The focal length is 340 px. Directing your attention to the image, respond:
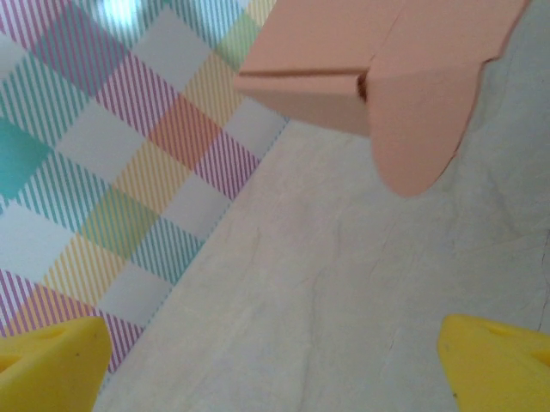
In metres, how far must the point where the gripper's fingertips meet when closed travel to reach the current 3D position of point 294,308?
0.247

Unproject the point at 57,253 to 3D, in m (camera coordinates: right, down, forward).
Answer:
(-0.312, 0.068, 0.490)

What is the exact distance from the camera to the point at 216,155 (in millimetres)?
567

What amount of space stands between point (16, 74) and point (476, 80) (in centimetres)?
53.8

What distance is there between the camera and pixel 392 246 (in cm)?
28.8

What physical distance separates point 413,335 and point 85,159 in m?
0.471

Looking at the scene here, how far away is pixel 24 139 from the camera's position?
0.448 meters

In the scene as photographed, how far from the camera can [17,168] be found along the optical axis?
17.74 inches

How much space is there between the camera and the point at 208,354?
385 millimetres

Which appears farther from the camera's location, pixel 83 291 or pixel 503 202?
pixel 83 291

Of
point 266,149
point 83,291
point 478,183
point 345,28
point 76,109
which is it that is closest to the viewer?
point 345,28

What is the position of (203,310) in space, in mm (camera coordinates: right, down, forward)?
(-88, 137, 446)

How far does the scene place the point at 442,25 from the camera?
0.249ft

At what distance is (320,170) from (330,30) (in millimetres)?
319

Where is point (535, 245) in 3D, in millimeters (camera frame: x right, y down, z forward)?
(168, 24, 211)

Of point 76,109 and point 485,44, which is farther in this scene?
point 76,109

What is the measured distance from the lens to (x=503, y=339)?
7.4 cm

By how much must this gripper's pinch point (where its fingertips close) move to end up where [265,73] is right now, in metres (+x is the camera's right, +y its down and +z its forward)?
(-0.003, -0.096, 0.060)

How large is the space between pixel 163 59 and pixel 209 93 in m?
0.083

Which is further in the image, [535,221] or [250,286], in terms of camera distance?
[250,286]

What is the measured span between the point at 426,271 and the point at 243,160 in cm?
39.6

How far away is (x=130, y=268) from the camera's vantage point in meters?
0.538

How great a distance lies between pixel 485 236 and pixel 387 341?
103 millimetres

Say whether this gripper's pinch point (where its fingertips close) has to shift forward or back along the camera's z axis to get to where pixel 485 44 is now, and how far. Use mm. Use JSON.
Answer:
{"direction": "back", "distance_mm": 26}

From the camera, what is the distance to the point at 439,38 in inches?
2.99

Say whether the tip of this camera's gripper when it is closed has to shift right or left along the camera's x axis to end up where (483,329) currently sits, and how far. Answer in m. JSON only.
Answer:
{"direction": "right", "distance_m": 0.049}

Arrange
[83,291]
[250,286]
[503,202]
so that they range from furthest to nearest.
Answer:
[83,291]
[250,286]
[503,202]
